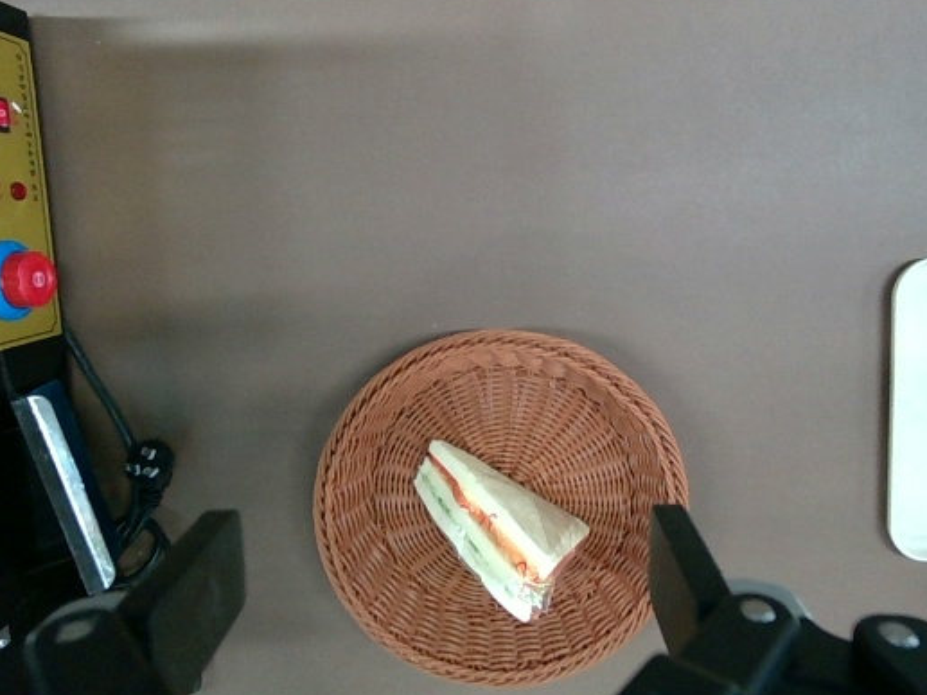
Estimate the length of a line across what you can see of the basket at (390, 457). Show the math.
Real size ≈ 29.3 cm
Edge pixels: (439, 674), (551, 336)
Size in the image = √((551 - 439)² + (674 - 336)²) = 356 px
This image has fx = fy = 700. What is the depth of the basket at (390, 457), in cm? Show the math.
Depth = focal length · real size / size in the image = 700 · 29.3 / 356 = 57.6 cm
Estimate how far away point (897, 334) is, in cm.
59.0
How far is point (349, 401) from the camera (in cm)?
59.5
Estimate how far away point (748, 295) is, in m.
0.588
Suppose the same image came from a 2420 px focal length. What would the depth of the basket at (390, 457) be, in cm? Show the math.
Depth = focal length · real size / size in the image = 2420 · 29.3 / 356 = 199.2 cm
